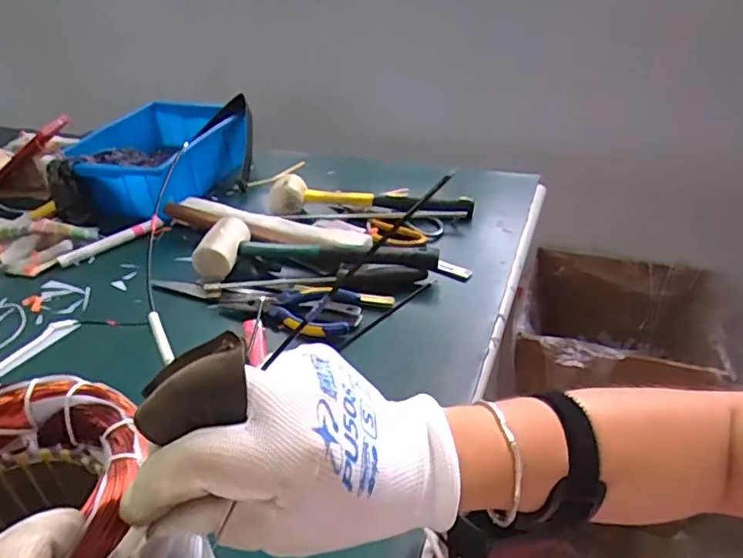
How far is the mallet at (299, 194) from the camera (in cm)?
78.1
